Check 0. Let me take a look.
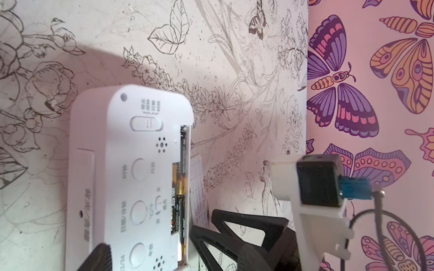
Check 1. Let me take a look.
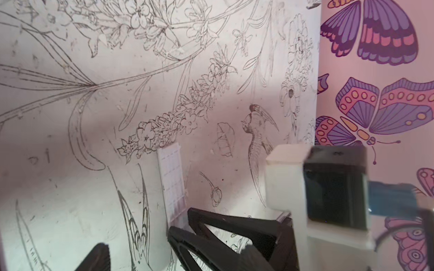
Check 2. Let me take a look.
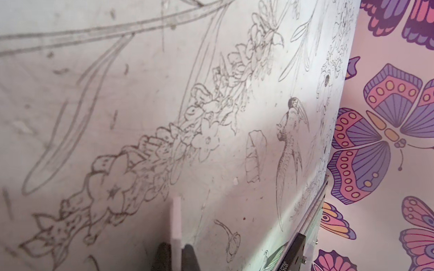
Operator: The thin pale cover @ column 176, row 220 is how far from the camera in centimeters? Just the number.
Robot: 9.4
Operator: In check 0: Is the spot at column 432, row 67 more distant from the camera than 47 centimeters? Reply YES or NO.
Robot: YES
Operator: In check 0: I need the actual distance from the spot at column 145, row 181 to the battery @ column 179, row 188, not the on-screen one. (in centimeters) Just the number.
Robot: 3.3
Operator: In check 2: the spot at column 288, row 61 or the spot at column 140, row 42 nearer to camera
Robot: spot at column 140, row 42
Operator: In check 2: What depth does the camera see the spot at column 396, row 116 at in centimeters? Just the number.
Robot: 47.5
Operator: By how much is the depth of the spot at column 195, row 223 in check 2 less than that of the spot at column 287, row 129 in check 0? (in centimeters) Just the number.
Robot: 41.3
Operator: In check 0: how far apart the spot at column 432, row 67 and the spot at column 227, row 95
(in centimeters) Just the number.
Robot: 57.1
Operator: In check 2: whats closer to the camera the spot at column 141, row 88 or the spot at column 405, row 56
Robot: spot at column 141, row 88
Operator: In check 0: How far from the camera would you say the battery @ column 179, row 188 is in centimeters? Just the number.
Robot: 15.7
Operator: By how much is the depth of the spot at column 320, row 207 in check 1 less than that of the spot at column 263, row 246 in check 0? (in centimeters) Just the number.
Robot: 13.5
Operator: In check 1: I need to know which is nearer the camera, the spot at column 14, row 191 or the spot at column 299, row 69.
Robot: spot at column 14, row 191
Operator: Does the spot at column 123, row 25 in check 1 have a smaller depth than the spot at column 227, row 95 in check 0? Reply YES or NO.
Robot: YES
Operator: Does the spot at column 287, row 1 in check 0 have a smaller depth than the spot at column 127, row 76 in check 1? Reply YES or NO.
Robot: NO
